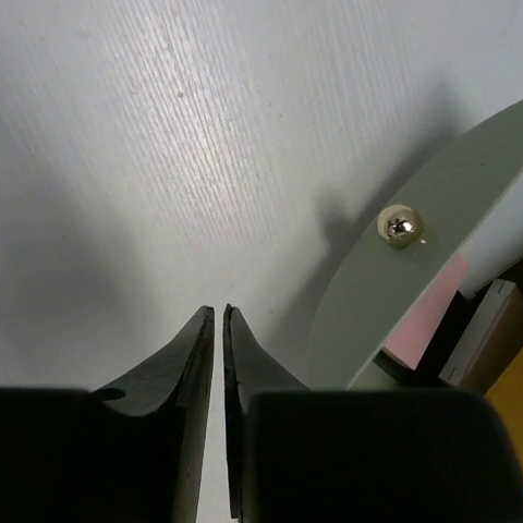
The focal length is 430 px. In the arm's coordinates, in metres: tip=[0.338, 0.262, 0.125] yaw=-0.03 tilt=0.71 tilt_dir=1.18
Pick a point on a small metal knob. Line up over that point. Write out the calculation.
Small metal knob: pixel (400, 222)
Going straight down, the gripper lands at: (172, 254)
Offset right in the image: about 0.107 m
Offset up in the image: about 0.024 m
Image right, in the arm's axes = (cos(yaw), sin(yaw)) = (cos(-0.03), sin(-0.03)) = (1.000, -0.030)
Image up, in the arm's axes = (-sin(yaw), cos(yaw)) = (0.030, 1.000)
Move = offset right * image right + offset up * image up = 0.107 * (1.000, -0.030) + 0.024 * (0.030, 1.000) = (0.108, 0.021) m
Goal = tip + move = (0.338, 0.262) + (0.108, 0.021) = (0.446, 0.283) m
Distance to move = sqrt(0.108^2 + 0.021^2) = 0.110 m
Lined up already (within 0.02 m)? 0.110 >= 0.02, so no
